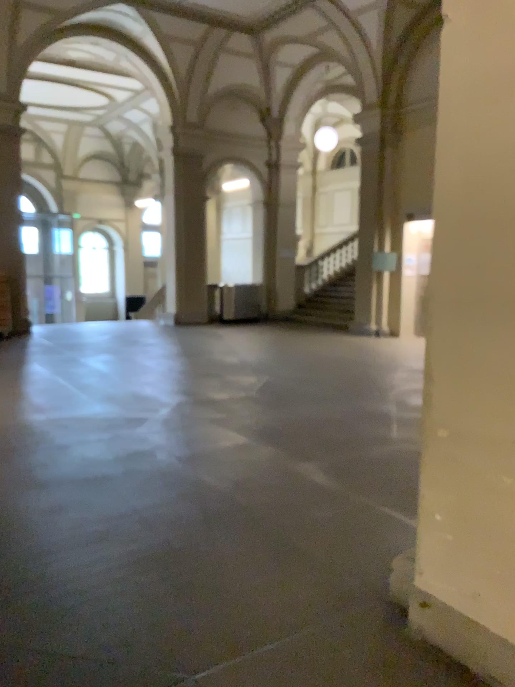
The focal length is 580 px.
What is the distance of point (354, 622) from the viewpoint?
8.28ft

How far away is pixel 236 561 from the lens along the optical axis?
304 cm

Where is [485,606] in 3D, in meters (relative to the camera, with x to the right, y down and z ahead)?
(0.84, 0.98, 2.15)

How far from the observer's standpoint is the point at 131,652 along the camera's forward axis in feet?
7.64

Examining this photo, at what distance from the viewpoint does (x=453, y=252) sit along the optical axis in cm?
218

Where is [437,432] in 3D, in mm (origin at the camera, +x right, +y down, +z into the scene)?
(705, 358, 2293)

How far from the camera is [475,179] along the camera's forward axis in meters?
2.07

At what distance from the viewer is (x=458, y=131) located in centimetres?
212

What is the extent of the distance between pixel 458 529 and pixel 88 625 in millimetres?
1598

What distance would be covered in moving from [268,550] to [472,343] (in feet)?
5.56

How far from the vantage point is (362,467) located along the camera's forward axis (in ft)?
14.5

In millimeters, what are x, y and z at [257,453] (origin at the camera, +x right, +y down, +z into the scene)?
(-9, 908, 4707)

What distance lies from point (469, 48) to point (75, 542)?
301cm

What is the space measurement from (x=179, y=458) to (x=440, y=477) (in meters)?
2.66

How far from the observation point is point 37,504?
3703mm

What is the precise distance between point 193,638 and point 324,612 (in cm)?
60

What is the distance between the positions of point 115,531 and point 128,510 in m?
0.30

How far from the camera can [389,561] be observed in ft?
9.95
